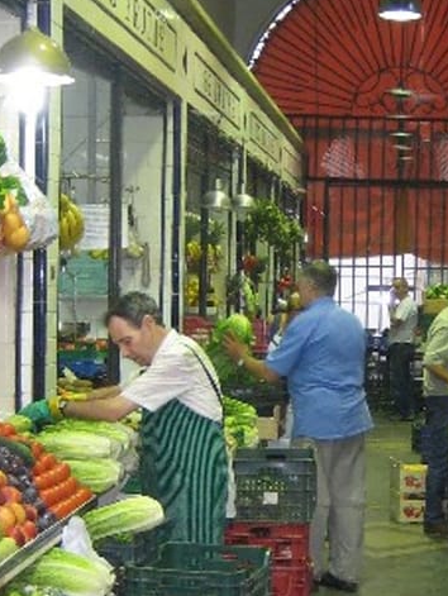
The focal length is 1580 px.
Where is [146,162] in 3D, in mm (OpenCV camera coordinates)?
(-556, -966, 11313)

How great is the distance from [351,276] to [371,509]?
1119 cm

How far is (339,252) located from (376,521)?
11.9m

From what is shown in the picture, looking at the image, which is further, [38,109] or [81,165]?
[81,165]

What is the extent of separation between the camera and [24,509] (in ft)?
16.8

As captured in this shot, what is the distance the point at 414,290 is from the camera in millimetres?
23906

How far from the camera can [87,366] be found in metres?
9.05

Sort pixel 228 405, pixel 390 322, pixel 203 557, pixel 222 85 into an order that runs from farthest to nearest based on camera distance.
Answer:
pixel 390 322 → pixel 222 85 → pixel 228 405 → pixel 203 557

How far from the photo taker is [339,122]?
23.8m

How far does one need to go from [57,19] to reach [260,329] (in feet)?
27.8

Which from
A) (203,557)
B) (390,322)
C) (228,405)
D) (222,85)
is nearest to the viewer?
(203,557)

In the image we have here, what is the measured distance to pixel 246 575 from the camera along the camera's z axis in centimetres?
545

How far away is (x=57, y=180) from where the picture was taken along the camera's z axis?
7.33 meters

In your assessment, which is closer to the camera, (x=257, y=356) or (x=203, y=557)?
(x=203, y=557)

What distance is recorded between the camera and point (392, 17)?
50.2ft

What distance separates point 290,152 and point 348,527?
494 inches

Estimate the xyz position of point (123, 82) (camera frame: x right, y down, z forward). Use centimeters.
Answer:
(-61, -129, 956)

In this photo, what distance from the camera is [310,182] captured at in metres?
24.0

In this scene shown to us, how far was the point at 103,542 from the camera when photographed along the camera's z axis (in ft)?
19.4

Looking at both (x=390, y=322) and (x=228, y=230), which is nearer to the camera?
(x=228, y=230)

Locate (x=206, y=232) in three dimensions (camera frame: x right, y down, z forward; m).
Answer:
(-0.15, -0.57, 13.65)

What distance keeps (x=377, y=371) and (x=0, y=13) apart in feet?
58.2

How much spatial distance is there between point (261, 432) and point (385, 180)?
40.6 ft
